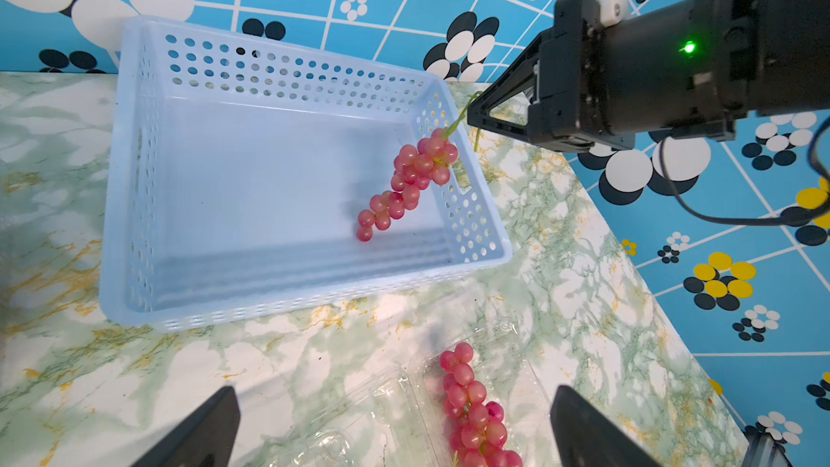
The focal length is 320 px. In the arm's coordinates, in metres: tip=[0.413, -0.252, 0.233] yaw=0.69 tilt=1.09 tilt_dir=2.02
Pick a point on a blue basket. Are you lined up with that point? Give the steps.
Blue basket: at (261, 131)
Spot straight below the gripper: (278, 426)
Gap right in the image ≈ -0.071 m
Gap up in the image ≈ 0.279 m
Image right, in the arm's axes = (cos(yaw), sin(yaw)) = (cos(0.69), sin(0.69)) = (0.771, 0.637)
Image up, in the arm's axes = (-sin(yaw), cos(yaw)) = (-0.637, 0.771)
Move = gap right × image right + gap up × image up = -0.071 × (0.771, 0.637) + 0.279 × (-0.637, 0.771) = (-0.232, 0.170) m
New position = tip + move = (0.413, -0.252) + (-0.232, 0.170) = (0.181, -0.082) m
Length of the move = √((-0.232)² + 0.170²) = 0.288 m
Lined up (within 0.02 m)? 0.288 ≥ 0.02, so no
